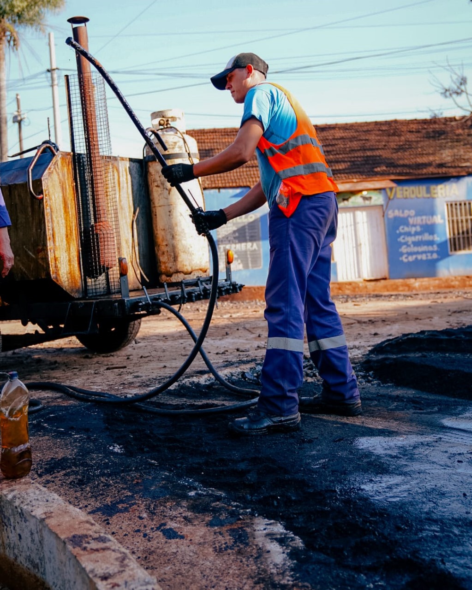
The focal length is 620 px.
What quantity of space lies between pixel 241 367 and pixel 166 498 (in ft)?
10.2

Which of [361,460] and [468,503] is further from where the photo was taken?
[361,460]

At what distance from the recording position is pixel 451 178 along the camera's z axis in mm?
18391

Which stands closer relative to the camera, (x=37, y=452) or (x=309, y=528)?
(x=309, y=528)

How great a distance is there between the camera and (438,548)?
196cm

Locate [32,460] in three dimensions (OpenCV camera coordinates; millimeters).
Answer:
(-1006, 820, 3062)

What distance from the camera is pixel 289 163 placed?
3363 millimetres

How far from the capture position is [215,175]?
17.4 meters

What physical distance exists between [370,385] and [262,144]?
7.22 ft

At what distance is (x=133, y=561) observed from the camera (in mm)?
1814

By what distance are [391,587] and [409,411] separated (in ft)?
6.84

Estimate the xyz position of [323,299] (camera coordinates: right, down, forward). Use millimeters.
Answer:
(511, 28, 3602)

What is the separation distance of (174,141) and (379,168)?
12843 mm

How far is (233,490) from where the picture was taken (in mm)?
2562

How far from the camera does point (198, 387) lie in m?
4.88

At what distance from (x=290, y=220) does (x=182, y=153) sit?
3.59m

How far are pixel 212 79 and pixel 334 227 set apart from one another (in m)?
1.11

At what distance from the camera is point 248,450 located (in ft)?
9.85

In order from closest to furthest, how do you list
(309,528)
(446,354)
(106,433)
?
(309,528), (106,433), (446,354)

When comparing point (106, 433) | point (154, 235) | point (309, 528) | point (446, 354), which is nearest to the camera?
point (309, 528)

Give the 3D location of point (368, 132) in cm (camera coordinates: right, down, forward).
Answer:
(449, -551, 2088)

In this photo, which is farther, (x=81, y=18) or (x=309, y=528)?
(x=81, y=18)

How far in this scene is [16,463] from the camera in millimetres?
2754
